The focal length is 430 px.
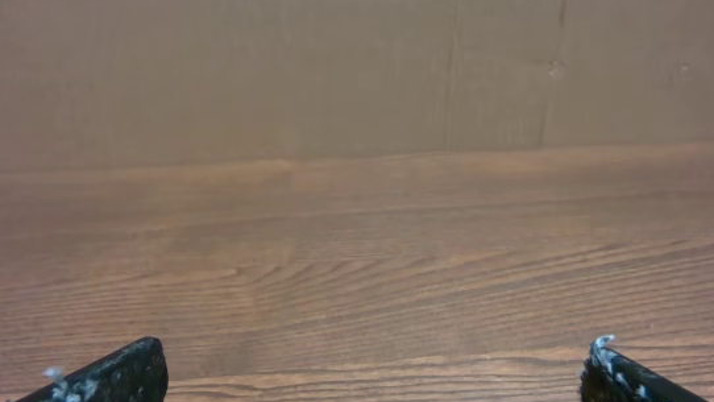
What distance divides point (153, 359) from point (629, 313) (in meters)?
0.35

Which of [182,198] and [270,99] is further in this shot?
[270,99]

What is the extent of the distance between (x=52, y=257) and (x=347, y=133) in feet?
1.22

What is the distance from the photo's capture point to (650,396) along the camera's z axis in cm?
6.8

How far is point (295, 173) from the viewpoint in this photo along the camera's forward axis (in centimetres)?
58.1

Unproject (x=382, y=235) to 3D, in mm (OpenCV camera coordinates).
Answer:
(27, 35, 441)

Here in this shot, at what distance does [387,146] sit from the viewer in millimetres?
629

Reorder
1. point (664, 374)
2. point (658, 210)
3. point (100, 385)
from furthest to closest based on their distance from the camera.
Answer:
1. point (658, 210)
2. point (664, 374)
3. point (100, 385)

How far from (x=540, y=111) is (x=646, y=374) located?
60.4 centimetres

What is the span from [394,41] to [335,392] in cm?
44.2

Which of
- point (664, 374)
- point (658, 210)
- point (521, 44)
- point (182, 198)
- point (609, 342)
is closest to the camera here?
point (664, 374)

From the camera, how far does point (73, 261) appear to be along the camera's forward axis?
1.396 feet

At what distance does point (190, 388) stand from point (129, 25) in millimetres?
458

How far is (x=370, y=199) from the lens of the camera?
0.51 meters

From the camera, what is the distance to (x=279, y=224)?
0.47 meters

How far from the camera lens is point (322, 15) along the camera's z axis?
0.55 m

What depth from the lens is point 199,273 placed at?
0.40 metres

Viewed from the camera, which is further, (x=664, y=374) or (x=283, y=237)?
(x=283, y=237)

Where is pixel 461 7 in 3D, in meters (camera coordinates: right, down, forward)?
(0.134, -0.248, 0.546)

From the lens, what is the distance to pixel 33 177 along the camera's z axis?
60.9 centimetres

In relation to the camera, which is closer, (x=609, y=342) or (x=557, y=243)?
(x=609, y=342)

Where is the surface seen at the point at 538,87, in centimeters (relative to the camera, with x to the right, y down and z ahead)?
(25.7, -16.0, 59.5)

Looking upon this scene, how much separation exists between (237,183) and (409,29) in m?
0.30
